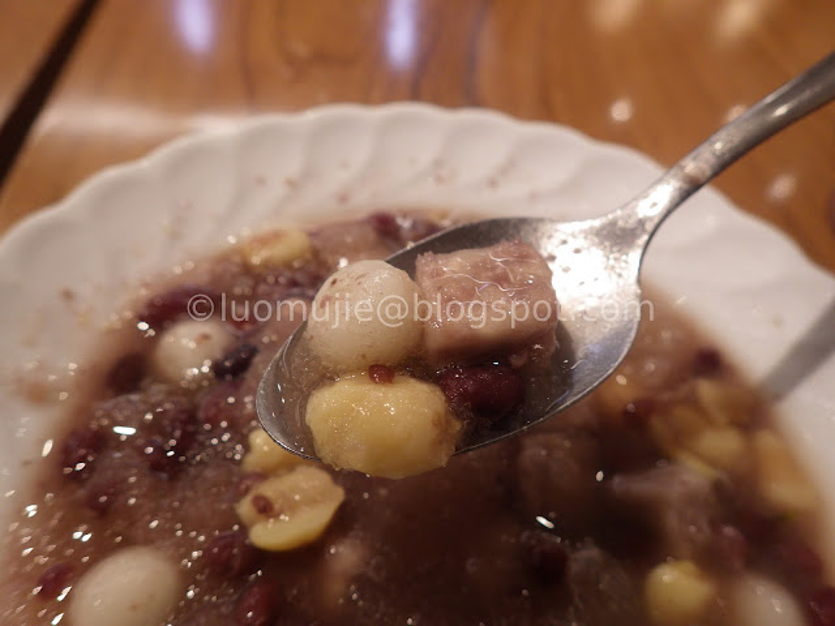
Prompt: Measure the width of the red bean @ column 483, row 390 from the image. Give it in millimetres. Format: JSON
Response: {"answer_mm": 7}

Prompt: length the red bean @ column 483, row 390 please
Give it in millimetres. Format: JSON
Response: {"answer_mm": 11}

